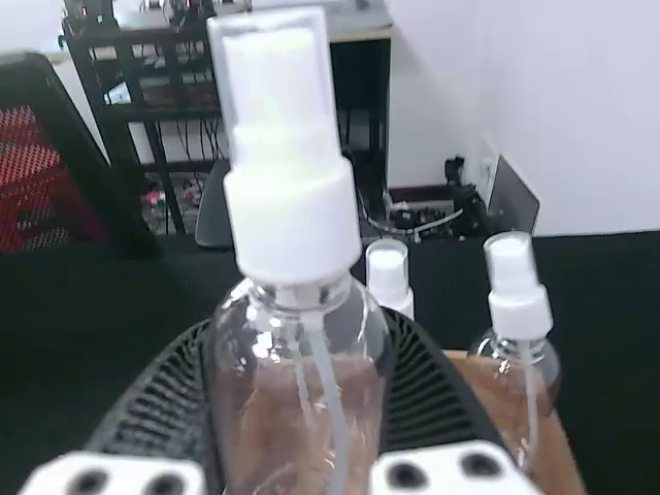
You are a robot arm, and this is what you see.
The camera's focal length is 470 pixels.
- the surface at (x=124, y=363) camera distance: 335 mm
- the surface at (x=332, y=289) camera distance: 94 mm
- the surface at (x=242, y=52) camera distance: 73 mm
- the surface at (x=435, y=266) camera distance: 416 mm
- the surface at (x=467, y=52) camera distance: 1473 mm
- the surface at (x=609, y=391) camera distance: 307 mm
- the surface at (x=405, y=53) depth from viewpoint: 1521 mm
